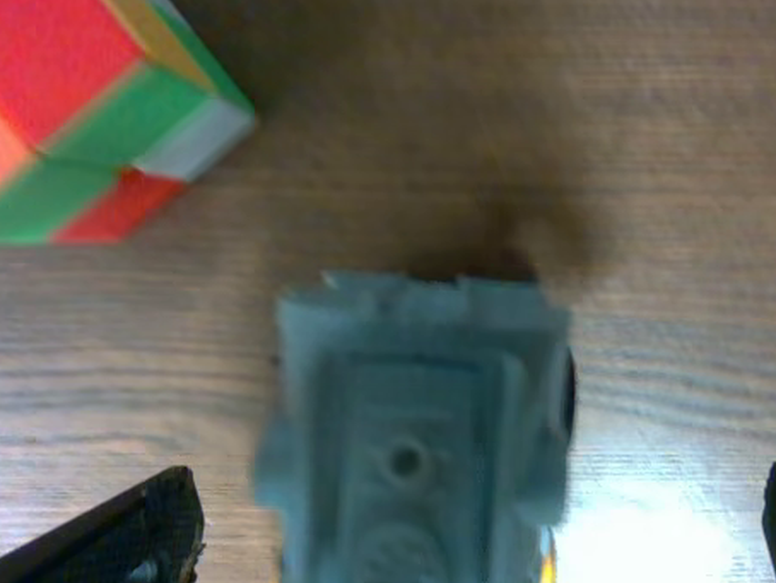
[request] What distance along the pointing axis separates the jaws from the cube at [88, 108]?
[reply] Approximately 2.2 cm
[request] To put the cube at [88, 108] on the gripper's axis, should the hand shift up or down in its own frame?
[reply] Up
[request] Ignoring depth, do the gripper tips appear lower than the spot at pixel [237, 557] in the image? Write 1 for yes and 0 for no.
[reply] 0
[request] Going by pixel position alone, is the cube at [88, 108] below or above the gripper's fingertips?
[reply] Above
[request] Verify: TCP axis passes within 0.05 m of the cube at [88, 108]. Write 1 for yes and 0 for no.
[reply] 0
